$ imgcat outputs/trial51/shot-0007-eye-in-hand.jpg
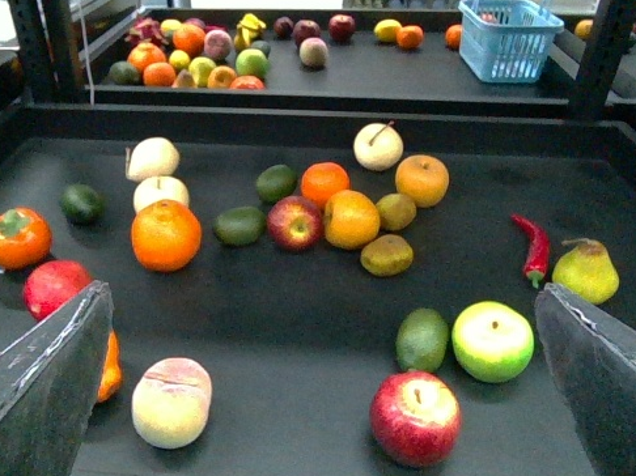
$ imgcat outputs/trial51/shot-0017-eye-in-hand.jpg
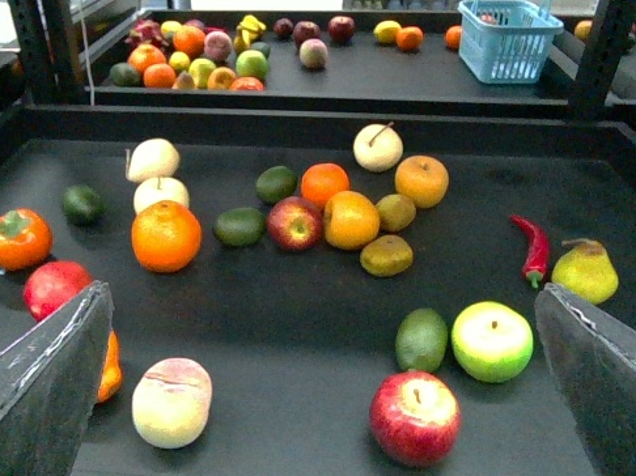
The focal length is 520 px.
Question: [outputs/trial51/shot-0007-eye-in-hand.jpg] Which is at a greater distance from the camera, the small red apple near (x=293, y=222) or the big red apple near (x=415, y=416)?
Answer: the small red apple

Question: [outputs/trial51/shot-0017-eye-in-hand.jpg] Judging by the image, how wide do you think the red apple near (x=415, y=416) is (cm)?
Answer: Maybe 8cm.

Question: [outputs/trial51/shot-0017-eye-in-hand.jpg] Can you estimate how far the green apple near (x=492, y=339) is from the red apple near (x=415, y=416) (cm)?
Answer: 14cm or so.

